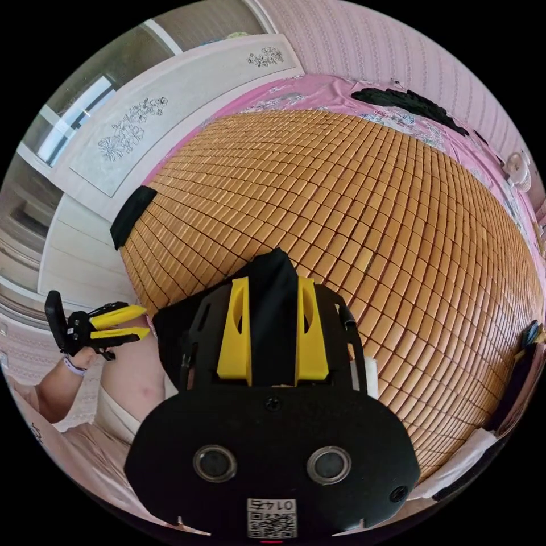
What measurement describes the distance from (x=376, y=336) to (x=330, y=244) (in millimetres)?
167

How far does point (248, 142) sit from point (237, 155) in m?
0.079

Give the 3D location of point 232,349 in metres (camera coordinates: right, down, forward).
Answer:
(-0.018, 0.033, 0.068)

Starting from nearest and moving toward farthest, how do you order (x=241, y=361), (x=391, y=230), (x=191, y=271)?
(x=241, y=361)
(x=391, y=230)
(x=191, y=271)

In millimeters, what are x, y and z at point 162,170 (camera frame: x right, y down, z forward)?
(-552, -552, 589)

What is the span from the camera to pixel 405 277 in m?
0.209

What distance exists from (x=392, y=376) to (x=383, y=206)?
30.2cm

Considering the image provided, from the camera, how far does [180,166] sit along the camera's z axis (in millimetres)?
527

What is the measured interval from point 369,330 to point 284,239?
210 mm

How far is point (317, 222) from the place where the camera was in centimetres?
27.7

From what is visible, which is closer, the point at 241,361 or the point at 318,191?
the point at 241,361

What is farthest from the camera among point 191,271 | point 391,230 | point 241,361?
point 191,271

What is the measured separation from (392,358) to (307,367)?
0.737 ft

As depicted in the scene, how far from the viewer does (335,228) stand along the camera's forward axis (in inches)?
10.40

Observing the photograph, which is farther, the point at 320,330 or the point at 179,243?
the point at 179,243

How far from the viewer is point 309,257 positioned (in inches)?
10.33

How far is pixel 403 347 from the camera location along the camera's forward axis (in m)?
0.181

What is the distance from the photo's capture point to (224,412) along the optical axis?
0.041 meters

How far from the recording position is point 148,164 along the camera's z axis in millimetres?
551

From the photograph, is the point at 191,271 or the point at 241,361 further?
the point at 191,271

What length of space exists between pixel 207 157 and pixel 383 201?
23.63 inches

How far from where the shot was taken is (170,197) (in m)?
0.468

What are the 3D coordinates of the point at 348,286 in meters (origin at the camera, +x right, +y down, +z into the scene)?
(0.123, 0.013, 0.232)
